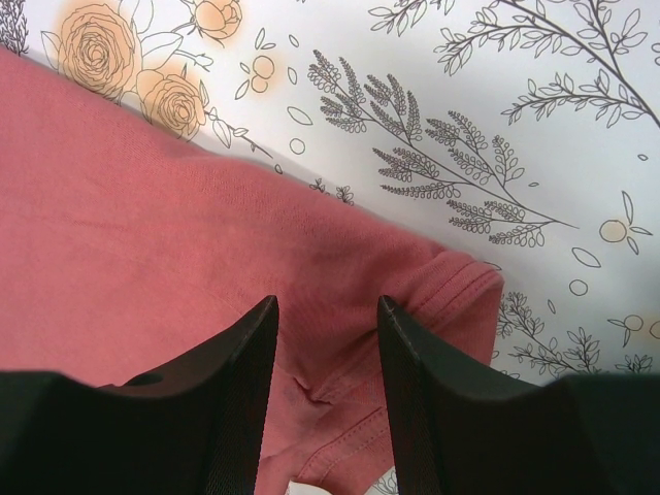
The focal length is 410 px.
Which sits closer to the camera, the spot at pixel (260, 471) or the spot at pixel (518, 38), in this frame? Answer in JSON.
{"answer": "spot at pixel (518, 38)"}
Which sits closer to the camera, the spot at pixel (372, 388) or the spot at pixel (33, 336), in this frame? Answer in JSON.
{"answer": "spot at pixel (372, 388)"}
Let me know whether the spot at pixel (77, 83) is farther from the camera than 70 mm. Answer in JSON.
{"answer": true}
How far does the spot at pixel (186, 56) lie from the point of view of this shot in mm? Answer in JSON.
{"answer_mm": 159}
Find the depth of the spot at pixel (178, 344). Give it in mm. Answer in JSON.
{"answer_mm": 182}
Measure how far the spot at pixel (518, 38) and the spot at pixel (372, 388) are from each other. Give it in mm. Answer in JSON.
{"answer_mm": 137}
